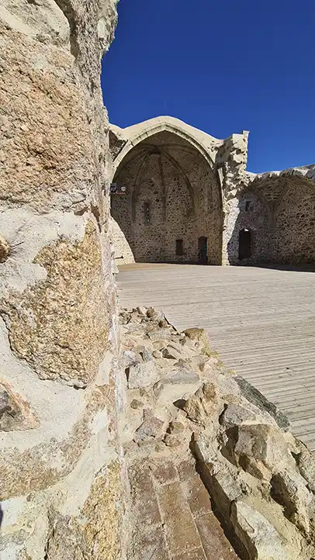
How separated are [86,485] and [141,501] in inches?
18.5

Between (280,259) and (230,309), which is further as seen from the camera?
(280,259)

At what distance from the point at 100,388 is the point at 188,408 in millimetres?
847

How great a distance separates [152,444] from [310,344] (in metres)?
2.60

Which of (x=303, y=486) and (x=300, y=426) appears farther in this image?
(x=300, y=426)

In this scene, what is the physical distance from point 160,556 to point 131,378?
3.06ft

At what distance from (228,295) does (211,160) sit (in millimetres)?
8217

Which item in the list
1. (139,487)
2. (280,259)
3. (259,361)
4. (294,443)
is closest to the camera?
(139,487)

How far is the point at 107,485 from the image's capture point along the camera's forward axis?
2.41ft

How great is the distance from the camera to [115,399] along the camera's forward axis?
42.6 inches

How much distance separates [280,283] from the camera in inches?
261

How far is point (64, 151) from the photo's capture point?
2.11 feet

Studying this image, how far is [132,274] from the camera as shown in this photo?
28.4 feet

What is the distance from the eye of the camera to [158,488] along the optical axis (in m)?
1.04

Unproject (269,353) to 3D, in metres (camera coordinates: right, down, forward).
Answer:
(1.28, 0.84, 2.82)

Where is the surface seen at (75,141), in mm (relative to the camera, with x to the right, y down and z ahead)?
(-221, -373, 664)

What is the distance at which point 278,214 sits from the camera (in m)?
11.8

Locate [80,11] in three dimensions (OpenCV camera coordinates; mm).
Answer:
(-233, -811, 743)

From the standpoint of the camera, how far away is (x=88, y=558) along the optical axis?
0.62 m

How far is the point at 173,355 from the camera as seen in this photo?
82.8 inches

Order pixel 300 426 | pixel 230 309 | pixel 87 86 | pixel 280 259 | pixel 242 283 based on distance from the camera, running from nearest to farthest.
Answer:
1. pixel 87 86
2. pixel 300 426
3. pixel 230 309
4. pixel 242 283
5. pixel 280 259

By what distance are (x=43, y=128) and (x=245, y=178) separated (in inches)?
475

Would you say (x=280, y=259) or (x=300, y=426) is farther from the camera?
(x=280, y=259)
